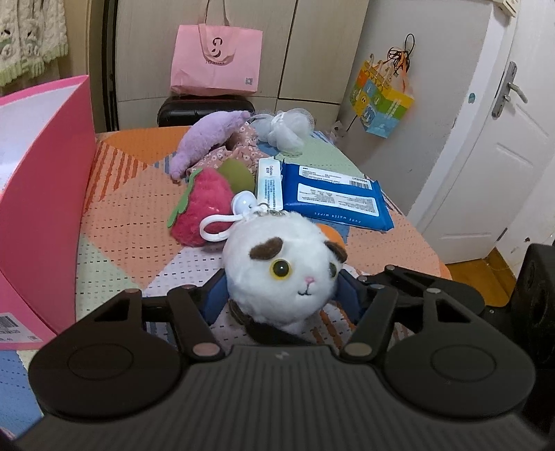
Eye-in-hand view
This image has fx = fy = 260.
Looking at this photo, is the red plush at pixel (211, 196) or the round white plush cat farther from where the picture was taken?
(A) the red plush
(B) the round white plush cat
(A)
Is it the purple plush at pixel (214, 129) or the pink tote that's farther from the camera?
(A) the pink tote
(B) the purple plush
(A)
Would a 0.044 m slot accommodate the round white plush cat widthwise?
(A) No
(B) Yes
(A)
